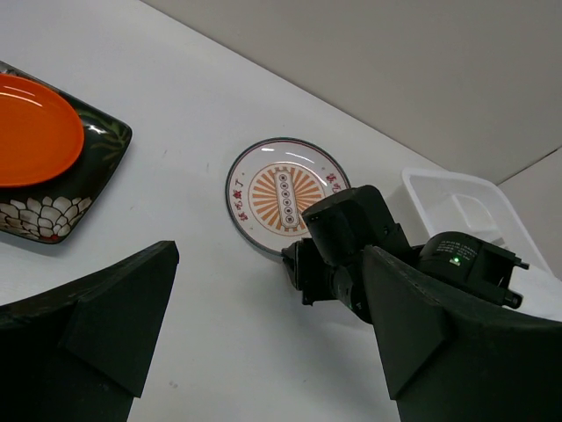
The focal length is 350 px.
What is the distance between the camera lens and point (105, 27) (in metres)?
0.552

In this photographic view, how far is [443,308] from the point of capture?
0.079 m

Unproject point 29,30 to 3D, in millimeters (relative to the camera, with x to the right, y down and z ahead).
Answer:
(-352, -257, 478)

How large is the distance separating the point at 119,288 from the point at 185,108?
0.505 metres

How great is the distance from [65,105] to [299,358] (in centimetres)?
42.9

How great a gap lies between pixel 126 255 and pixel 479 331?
1.310 feet

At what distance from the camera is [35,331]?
0.217 ft

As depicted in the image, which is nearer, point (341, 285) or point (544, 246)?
point (341, 285)

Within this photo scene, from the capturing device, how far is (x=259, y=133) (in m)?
0.616

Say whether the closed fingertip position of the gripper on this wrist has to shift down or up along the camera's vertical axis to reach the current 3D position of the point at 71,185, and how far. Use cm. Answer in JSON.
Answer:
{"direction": "up", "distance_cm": 4.9}

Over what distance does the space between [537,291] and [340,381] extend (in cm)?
29.5

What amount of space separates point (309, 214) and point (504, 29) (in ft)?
1.927

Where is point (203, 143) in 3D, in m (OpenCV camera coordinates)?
(-0.121, -0.110, 0.538)

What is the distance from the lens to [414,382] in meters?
0.092

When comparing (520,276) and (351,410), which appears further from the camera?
(351,410)

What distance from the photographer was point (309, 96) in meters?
0.760

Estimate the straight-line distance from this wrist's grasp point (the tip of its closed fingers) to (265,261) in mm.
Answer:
345

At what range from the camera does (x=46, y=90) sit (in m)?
0.411

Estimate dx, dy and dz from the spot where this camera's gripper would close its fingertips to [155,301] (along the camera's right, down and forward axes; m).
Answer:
(-0.041, 0.016, -0.021)

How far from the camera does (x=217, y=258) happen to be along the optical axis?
0.455m

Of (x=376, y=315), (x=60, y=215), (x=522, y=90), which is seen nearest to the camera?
(x=376, y=315)

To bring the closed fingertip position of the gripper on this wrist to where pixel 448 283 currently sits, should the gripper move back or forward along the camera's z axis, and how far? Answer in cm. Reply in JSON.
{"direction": "forward", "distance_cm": 9.2}

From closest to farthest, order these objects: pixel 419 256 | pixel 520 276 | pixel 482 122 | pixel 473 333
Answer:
pixel 473 333 → pixel 520 276 → pixel 419 256 → pixel 482 122

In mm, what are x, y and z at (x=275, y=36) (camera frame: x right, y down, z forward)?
(-11, -344, 664)

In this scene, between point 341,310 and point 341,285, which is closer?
point 341,285

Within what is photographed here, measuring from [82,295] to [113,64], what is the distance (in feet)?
1.785

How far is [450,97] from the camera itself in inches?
29.21
